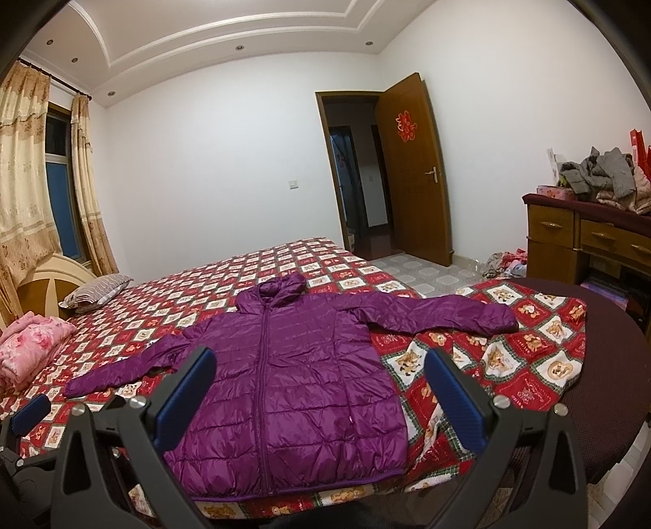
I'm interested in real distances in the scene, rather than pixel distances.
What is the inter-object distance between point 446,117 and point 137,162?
3001 mm

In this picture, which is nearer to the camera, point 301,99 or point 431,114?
point 431,114

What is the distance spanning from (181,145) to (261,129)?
0.83m

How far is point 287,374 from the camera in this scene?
1.312 feet

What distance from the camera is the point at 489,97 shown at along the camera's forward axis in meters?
1.13

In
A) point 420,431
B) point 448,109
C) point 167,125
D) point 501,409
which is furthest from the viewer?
point 167,125

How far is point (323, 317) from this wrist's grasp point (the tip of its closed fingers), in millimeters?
462

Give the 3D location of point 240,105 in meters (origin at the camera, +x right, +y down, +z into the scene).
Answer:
(-0.794, -1.761, 2.011)

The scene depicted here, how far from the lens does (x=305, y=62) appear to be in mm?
2017

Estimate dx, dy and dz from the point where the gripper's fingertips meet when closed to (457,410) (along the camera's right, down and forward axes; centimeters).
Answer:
(5.7, 1.9, -4.7)

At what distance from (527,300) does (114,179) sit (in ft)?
10.34

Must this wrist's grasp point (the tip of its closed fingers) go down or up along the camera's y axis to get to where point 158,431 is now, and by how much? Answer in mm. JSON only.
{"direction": "down", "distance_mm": 18}

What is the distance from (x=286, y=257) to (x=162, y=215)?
168.8 centimetres

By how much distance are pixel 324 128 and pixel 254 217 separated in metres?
1.21

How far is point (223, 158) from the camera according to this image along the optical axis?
2.13 metres

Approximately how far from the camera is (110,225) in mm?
1775

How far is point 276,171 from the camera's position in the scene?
2315 millimetres

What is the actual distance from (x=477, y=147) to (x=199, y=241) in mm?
2646

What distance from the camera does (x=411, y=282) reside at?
2138mm

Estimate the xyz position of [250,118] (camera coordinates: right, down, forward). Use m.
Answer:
(-0.691, -1.606, 2.080)

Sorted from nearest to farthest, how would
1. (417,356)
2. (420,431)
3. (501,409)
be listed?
(501,409), (420,431), (417,356)

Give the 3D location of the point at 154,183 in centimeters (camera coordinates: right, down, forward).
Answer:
(-164.8, -94.5, 198.1)

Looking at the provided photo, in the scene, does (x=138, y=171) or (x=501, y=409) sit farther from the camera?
(x=138, y=171)

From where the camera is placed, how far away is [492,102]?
1.13 m

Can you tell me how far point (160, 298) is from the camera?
1032 mm

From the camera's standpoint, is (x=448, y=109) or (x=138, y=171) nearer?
(x=448, y=109)

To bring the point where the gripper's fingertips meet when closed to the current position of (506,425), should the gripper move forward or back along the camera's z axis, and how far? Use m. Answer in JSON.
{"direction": "back", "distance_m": 0.074}
